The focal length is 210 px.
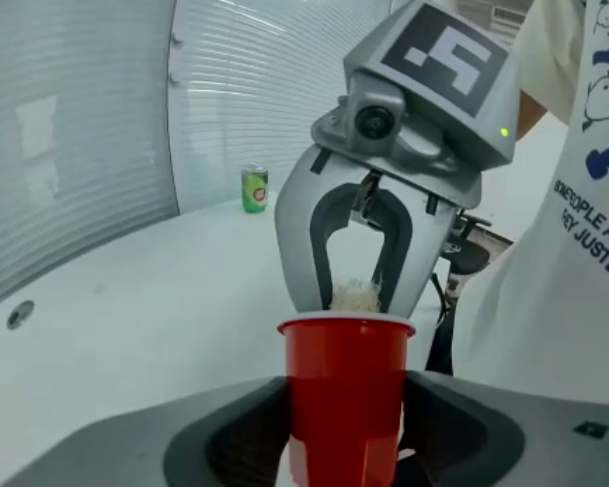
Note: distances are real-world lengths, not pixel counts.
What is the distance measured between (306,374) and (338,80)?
3.508 ft

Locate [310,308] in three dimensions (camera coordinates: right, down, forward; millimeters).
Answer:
(3, 31, 98)

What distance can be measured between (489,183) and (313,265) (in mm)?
3626

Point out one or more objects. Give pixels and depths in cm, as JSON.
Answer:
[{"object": "red cup", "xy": [345, 390], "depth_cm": 7.9}]

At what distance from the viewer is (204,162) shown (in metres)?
0.544

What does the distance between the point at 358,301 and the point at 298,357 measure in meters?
0.041

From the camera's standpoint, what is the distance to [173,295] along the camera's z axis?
28.2 centimetres

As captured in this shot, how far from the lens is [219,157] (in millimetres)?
573

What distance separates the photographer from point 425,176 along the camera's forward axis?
98mm

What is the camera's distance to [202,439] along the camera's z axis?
0.044m

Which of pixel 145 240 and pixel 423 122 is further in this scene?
pixel 145 240

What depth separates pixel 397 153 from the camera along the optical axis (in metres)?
0.095

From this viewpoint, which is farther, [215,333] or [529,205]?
[529,205]

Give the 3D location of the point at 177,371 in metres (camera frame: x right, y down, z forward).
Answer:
(-0.139, 0.129, 0.188)

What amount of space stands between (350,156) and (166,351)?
0.867 feet

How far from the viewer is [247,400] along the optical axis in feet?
0.235

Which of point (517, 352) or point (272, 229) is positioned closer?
point (517, 352)

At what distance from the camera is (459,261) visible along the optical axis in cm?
107.5
